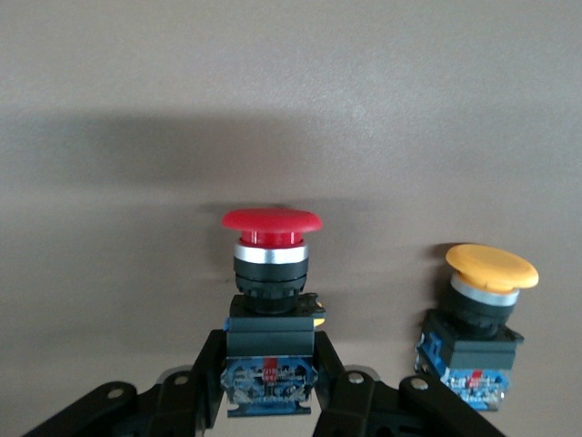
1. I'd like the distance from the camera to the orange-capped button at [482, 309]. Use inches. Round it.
approx. 6 inches
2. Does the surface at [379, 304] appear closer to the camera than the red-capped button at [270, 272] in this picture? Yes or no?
no
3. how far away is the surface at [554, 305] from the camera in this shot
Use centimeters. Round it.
approx. 19 centimeters
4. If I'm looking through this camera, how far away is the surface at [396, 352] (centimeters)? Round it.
approx. 19 centimeters
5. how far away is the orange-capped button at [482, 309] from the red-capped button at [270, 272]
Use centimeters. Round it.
approx. 10 centimeters
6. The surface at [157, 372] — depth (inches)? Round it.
approx. 7 inches
